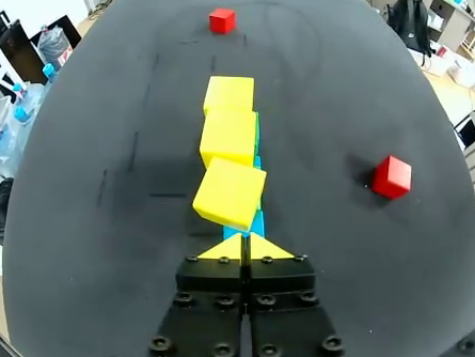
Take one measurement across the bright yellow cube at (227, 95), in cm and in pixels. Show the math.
True span ≈ 3.1 cm
Opposite edges: (206, 95), (253, 95)
Span in pixels = 253 − 206 = 47 px
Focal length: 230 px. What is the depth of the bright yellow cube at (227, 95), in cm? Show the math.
Depth = focal length × true span / span in pixels = 230 × 3.1 / 47 = 15.2 cm
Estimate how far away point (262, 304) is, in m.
0.061
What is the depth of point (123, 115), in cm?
24.5
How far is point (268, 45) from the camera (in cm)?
31.1
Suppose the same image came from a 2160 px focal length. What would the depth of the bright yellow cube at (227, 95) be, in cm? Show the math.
Depth = focal length × true span / span in pixels = 2160 × 3.1 / 47 = 142.5 cm
